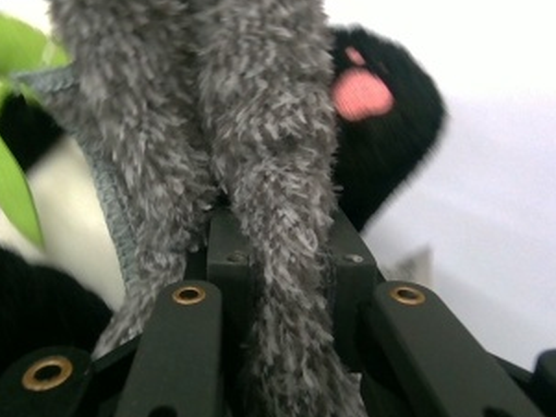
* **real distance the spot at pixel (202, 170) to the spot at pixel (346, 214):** 1.6 in
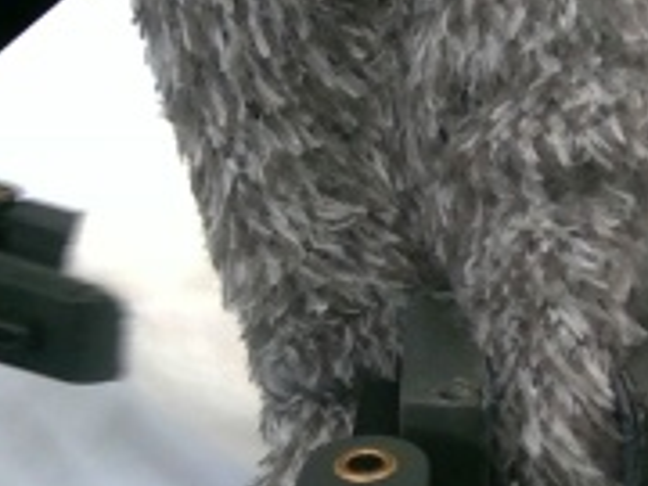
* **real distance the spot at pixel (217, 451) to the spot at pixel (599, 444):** 8.7 in
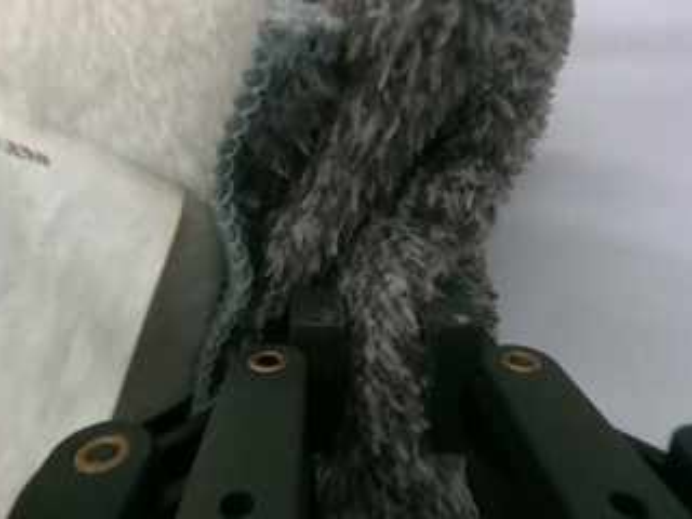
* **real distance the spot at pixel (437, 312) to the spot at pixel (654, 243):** 4.5 in
